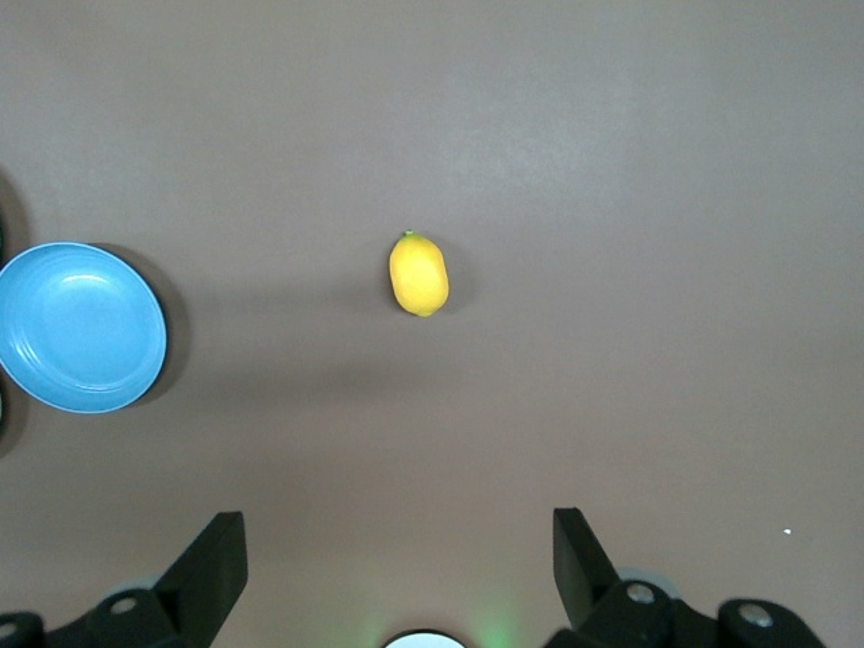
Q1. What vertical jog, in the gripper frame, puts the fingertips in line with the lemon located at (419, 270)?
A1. Shift 2.9 in up.

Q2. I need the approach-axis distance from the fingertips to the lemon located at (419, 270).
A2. I'd say 14.9 in.

